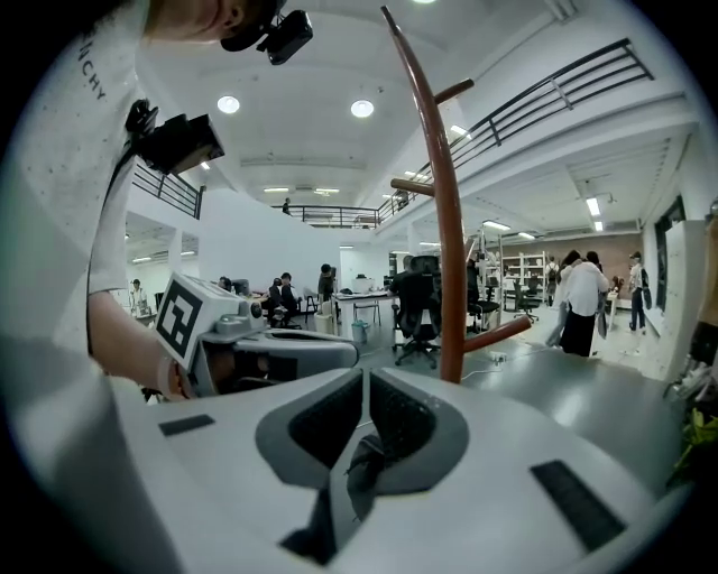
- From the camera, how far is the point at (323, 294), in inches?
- 115.4 in
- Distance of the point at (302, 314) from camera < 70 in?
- No
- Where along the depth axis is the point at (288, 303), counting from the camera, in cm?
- 318.4 cm
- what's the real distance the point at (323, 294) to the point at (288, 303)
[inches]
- 32.8 in
